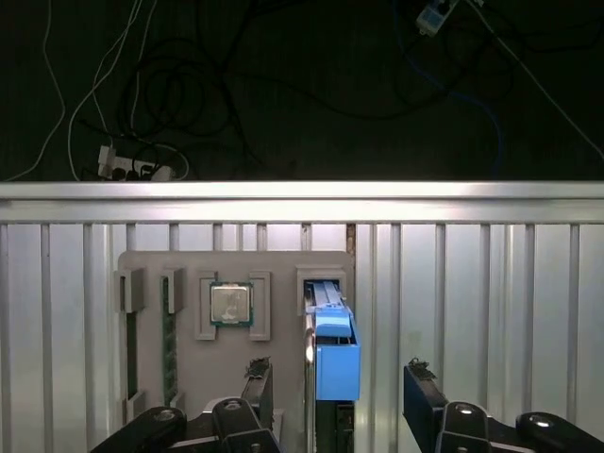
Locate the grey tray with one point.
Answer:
(283, 267)

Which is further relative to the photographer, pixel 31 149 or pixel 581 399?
pixel 31 149

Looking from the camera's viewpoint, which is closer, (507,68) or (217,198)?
(217,198)

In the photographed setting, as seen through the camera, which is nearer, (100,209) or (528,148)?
(100,209)

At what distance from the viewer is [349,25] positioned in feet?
3.729

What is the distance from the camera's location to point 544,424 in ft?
0.323

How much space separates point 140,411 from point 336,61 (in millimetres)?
1093

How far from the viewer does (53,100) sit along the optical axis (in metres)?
1.181

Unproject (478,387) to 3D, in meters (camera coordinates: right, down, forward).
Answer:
(0.159, 0.141, 0.333)

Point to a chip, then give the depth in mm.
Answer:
[229,303], 316 mm

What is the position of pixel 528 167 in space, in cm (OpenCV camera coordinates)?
(70.5, -19.8, 114.9)

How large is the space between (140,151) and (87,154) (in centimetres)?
17.3

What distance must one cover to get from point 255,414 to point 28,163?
4.632ft

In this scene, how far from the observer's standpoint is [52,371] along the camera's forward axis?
0.340m

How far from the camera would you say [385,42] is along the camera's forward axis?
1.137 metres

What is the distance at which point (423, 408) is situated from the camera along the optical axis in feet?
0.381

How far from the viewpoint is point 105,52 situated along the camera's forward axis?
46.07 inches

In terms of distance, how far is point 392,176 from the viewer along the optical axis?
3.793ft

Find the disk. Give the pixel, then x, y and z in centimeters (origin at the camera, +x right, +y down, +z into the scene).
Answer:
(334, 351), at (1.5, 5.6, 17.5)

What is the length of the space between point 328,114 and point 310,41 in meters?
0.230
